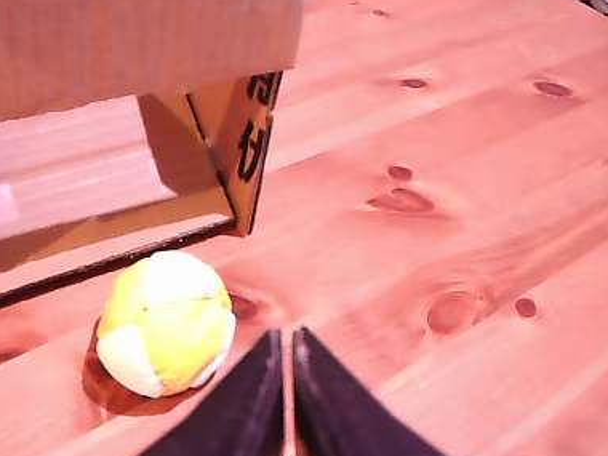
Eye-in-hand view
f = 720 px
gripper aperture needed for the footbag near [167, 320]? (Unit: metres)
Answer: Close to 0.053 metres.
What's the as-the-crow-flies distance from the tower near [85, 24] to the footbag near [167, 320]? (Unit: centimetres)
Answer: About 11.1 centimetres apart.
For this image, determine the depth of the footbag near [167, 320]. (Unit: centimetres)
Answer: The camera is 27.2 centimetres from the footbag near [167, 320].
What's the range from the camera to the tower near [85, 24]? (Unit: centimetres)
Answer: 24.0 centimetres or so.
